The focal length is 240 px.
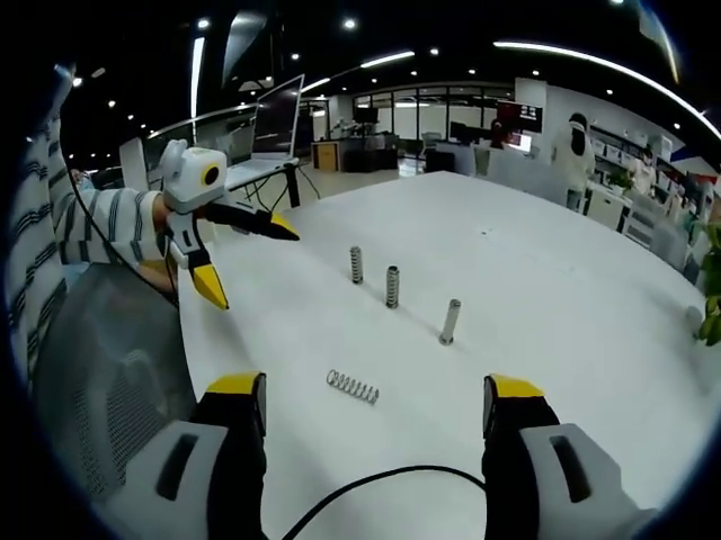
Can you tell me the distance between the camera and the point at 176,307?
0.316 meters

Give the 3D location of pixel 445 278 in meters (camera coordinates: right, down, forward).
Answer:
(0.116, 0.007, 0.357)

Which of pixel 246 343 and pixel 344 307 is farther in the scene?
pixel 344 307

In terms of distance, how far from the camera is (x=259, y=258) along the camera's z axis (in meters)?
0.436

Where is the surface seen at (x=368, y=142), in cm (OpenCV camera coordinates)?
(-3.0, -280.6, 452.0)

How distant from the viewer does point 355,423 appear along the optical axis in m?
0.182

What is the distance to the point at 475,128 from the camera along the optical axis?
13.322 ft

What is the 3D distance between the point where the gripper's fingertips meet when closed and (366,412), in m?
0.094

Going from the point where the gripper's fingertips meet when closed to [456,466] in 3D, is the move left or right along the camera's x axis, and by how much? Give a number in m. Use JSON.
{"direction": "right", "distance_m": 0.068}

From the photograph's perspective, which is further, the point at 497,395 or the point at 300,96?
the point at 300,96

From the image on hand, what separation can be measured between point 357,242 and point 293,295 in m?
0.182

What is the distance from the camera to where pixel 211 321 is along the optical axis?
0.951 feet

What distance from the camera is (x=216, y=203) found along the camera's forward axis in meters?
0.247

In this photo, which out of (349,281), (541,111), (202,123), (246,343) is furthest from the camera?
(202,123)

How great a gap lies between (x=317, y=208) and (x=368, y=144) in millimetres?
4657

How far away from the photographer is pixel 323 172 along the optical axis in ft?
15.366

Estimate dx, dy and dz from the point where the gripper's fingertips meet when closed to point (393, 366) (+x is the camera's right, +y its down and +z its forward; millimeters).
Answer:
(20, 34, 109)

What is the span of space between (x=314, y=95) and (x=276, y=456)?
6796 mm

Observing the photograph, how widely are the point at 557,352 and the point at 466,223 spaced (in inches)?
15.36

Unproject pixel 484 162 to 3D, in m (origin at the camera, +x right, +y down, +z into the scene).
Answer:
(0.955, -0.931, 1.665)

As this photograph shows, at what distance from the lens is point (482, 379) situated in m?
0.210

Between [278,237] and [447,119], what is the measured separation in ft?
19.643

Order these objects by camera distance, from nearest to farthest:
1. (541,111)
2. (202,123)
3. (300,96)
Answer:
(300,96)
(541,111)
(202,123)

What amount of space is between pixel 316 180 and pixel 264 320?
441.7 cm

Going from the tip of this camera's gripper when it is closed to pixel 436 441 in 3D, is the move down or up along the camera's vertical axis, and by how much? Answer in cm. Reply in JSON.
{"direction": "down", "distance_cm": 8.3}

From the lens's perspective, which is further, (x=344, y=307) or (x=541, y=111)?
(x=541, y=111)

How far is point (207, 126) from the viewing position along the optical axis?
4.101 metres
